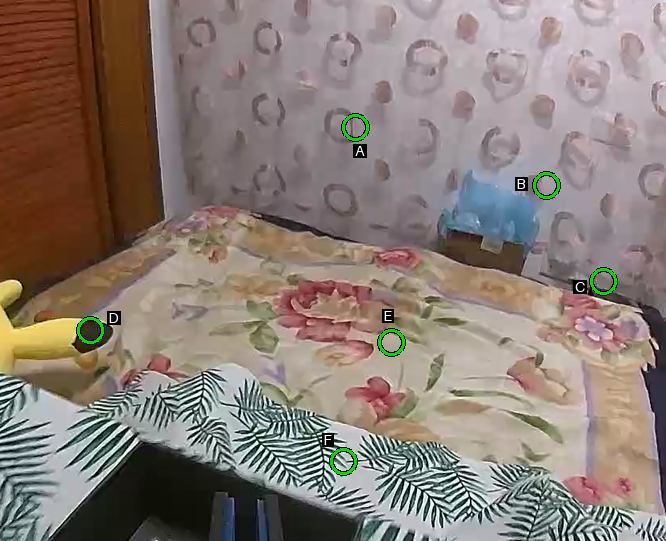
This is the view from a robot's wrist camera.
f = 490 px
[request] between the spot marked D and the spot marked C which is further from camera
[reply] spot marked C
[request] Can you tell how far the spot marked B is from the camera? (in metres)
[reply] 1.80
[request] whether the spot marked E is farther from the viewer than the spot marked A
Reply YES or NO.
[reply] NO
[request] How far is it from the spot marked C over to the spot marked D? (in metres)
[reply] 1.83
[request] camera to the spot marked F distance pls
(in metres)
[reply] 0.65
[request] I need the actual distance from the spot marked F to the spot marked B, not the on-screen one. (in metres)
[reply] 1.54
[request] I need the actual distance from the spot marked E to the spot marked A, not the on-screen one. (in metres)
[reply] 1.22
